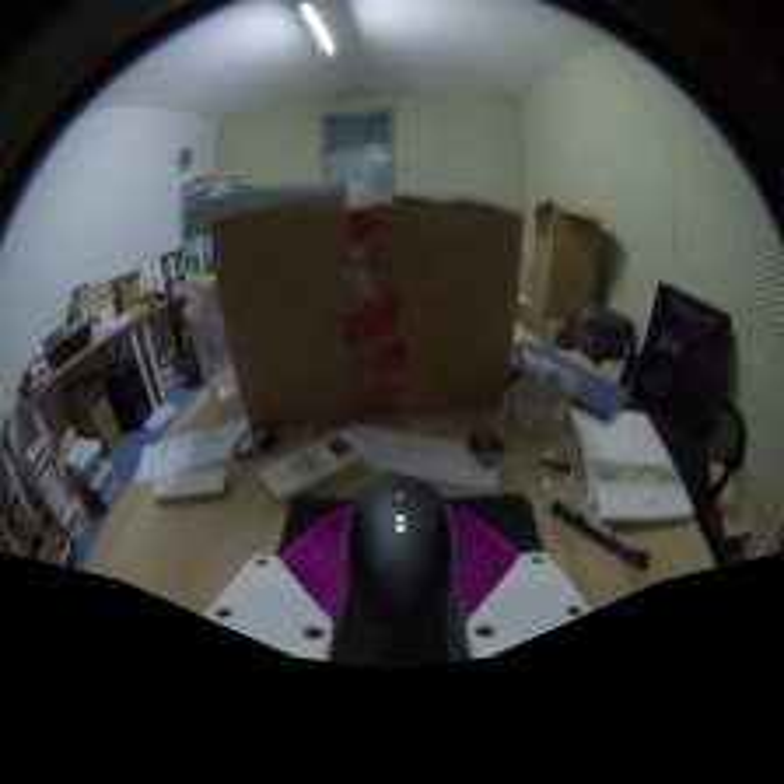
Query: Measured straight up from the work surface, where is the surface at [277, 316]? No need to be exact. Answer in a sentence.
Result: Its height is 7 inches.
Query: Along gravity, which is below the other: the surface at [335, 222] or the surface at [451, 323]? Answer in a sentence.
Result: It's the surface at [451, 323].
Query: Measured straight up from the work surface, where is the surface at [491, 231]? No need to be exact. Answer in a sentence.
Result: Its height is 11 inches.
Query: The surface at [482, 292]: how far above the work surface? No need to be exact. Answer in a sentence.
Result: It's 7 inches up.
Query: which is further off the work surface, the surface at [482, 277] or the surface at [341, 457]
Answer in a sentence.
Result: The surface at [482, 277] is higher.
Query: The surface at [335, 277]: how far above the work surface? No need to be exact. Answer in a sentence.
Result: It's 8 inches up.
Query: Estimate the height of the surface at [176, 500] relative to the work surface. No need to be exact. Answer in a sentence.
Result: Its height is 0 inches.
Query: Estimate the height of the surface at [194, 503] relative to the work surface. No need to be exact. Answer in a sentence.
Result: It's 0 inches up.
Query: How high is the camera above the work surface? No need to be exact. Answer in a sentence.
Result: The camera is at 10 inches.
